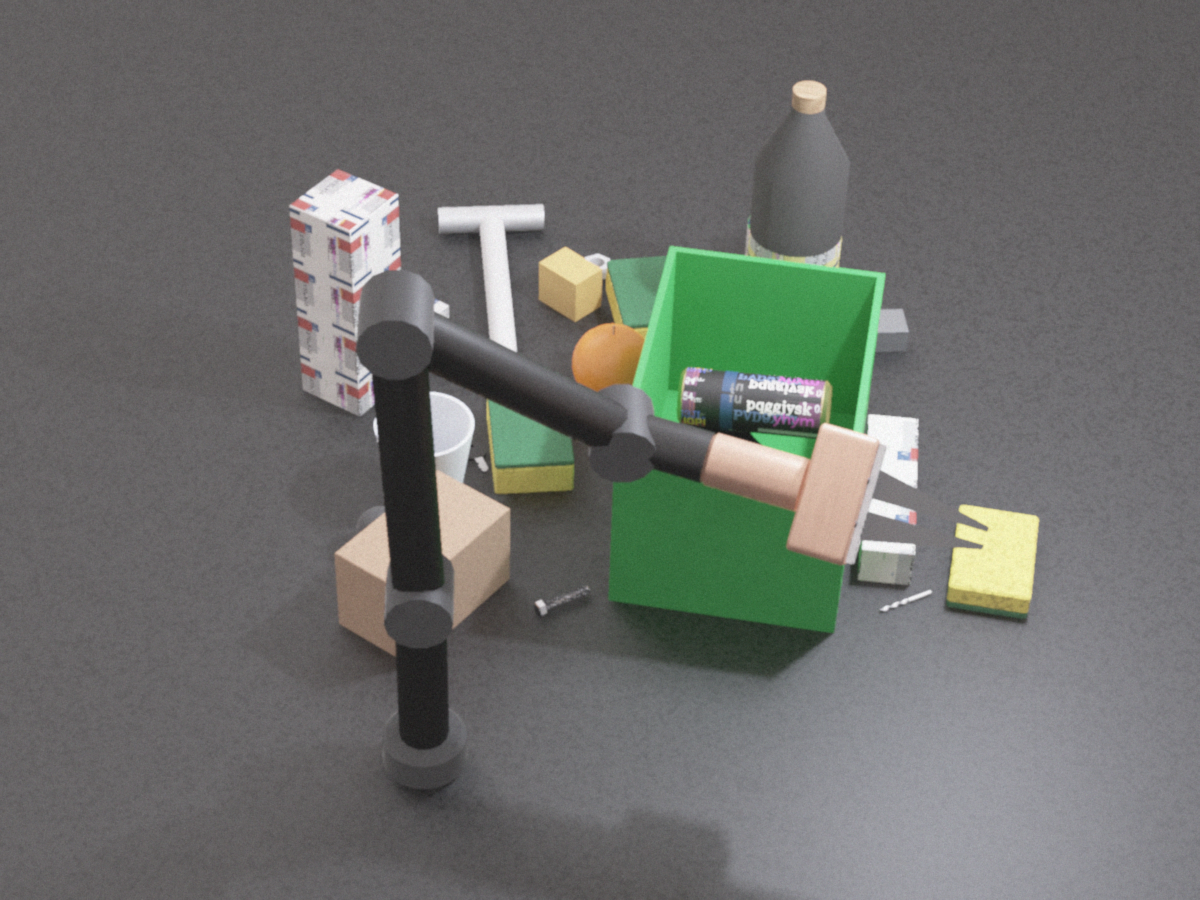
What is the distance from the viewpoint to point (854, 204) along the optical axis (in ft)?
8.335

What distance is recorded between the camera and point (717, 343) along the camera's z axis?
2245mm

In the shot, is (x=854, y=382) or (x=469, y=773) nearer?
(x=469, y=773)

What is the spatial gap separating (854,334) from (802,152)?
0.597 ft

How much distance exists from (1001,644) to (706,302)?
0.429m

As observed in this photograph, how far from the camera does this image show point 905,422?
221.0 cm

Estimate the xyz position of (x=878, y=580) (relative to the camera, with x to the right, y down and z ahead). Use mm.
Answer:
(248, 116, 2102)

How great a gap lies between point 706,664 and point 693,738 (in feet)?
0.282

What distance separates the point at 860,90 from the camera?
2711mm

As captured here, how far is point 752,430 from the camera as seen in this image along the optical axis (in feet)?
6.929

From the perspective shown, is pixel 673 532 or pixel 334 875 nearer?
pixel 334 875

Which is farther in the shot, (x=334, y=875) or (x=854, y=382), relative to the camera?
(x=854, y=382)

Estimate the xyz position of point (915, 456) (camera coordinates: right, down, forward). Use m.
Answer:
(0.291, 0.006, 2.174)

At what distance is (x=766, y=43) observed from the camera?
9.129 ft

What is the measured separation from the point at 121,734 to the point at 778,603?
567 millimetres

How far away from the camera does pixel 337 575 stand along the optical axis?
2.007 m

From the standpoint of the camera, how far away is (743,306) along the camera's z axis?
7.252 ft
